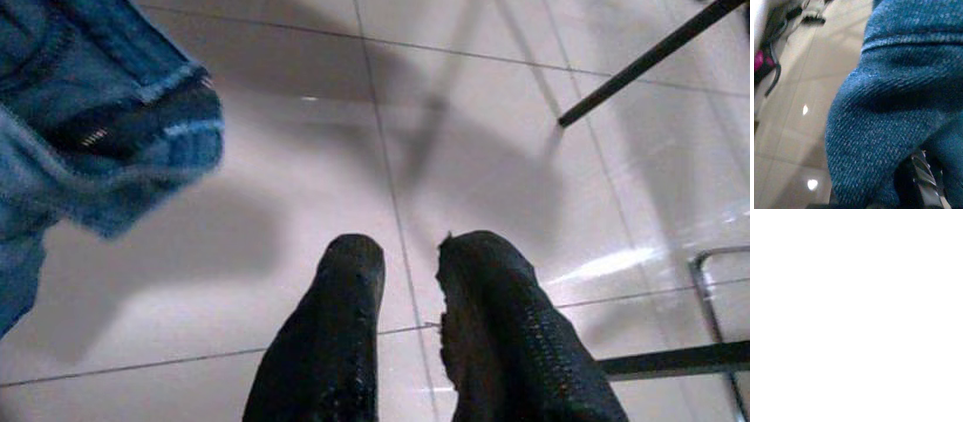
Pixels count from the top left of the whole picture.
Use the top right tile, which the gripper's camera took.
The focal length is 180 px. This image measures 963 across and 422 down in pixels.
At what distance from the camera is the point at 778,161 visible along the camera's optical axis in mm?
1063

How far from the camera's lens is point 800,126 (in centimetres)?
107.9

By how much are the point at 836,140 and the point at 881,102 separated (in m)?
0.02

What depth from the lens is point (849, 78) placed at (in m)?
0.06

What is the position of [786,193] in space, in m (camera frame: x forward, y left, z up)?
(0.948, 0.390, -0.485)

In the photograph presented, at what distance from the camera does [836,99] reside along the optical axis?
62 millimetres

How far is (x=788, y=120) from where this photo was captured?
1.16 metres

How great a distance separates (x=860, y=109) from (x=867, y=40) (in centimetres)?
2.5

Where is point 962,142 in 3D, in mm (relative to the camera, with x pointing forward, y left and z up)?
(96, -58, -21)

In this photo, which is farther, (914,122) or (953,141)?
(953,141)

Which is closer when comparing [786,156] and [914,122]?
[914,122]

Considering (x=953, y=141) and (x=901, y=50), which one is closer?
(x=901, y=50)

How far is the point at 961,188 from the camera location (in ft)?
0.36

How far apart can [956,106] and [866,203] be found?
44mm

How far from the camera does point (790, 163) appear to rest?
1011 millimetres

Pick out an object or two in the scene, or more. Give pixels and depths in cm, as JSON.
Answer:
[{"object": "denim", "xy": [903, 109], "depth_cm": 5.8}]

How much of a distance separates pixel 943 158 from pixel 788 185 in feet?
3.45

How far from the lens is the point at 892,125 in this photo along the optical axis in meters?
0.06
